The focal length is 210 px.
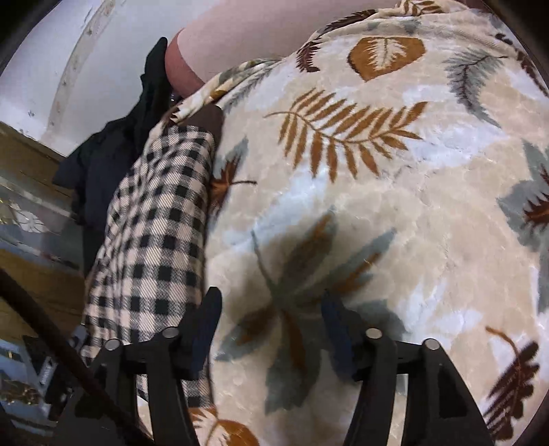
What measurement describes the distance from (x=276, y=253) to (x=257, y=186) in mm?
72

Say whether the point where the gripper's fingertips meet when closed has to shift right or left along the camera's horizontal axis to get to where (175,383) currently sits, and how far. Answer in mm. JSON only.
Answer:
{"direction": "left", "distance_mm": 32}

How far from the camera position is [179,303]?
16.0 cm

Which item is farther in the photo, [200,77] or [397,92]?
[200,77]

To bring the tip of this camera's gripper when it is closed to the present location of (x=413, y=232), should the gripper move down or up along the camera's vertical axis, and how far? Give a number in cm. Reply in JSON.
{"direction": "up", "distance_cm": 3.9}

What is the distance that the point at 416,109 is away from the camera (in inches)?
5.36

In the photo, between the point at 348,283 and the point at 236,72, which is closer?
the point at 348,283

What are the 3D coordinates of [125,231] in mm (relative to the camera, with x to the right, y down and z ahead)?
(-163, -6, 196)

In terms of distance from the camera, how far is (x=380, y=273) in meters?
0.123

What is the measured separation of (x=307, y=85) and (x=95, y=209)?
20.39 inches

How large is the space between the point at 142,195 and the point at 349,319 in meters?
0.240

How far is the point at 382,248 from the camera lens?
12.7cm

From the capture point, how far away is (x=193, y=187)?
0.214 metres

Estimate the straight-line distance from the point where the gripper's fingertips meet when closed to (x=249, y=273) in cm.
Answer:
4.8

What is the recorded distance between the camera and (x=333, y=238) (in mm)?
148

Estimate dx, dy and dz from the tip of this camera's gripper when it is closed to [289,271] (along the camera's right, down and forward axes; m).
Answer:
(0.012, -0.010, 0.027)

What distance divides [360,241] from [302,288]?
53 millimetres

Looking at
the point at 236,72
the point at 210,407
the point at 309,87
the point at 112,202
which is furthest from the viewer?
the point at 236,72

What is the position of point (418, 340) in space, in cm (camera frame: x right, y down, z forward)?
(9.1, 6.4, 9.5)

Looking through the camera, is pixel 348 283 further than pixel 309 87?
No

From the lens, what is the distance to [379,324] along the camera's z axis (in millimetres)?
109

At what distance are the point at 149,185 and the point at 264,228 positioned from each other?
0.148m

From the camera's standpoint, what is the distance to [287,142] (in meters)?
0.204

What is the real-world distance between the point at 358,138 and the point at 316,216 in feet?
0.280

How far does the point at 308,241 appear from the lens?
157 mm

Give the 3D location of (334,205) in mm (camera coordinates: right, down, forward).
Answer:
(48, -23, 154)

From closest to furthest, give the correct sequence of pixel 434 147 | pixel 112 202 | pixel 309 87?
pixel 434 147 < pixel 309 87 < pixel 112 202
